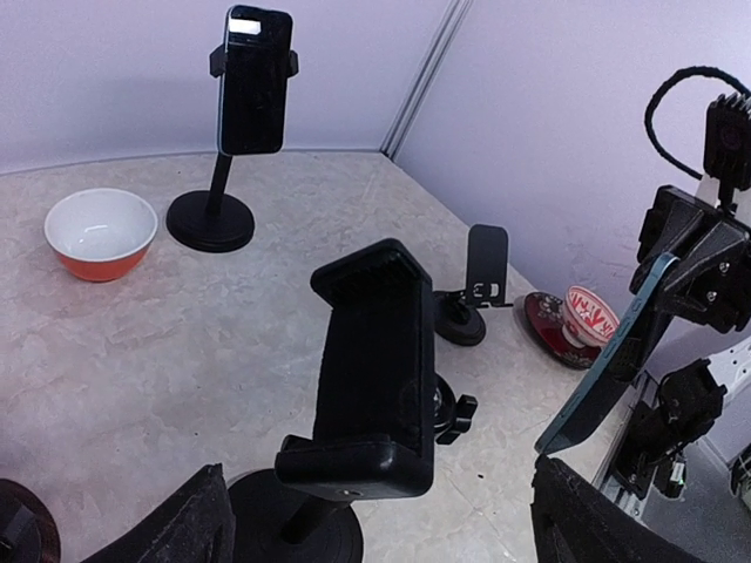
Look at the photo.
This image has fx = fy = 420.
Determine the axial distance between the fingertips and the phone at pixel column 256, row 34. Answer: That'd be 33 cm.
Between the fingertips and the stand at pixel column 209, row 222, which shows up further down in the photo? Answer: The fingertips are further down in the photo.
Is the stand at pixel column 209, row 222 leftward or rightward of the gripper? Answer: Left, judging by the image.
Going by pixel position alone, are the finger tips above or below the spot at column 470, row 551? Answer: The finger tips appear above the spot at column 470, row 551 in the picture.
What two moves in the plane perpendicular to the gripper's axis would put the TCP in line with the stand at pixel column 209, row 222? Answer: It's 20 cm left and 5 cm down.
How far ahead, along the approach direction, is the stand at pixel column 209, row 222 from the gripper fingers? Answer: Still 39 cm.
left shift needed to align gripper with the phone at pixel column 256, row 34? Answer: Yep
